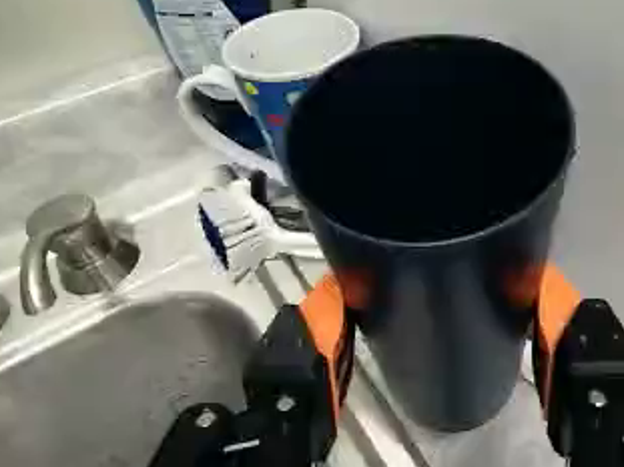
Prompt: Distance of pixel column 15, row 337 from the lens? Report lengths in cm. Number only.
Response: 39.7

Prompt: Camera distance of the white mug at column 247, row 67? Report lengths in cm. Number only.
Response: 31.7

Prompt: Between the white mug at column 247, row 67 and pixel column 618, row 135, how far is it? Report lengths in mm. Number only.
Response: 233

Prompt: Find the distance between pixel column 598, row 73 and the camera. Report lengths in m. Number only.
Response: 0.150

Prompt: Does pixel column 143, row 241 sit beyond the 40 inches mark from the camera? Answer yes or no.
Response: no

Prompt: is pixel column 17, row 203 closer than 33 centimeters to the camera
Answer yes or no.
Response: no

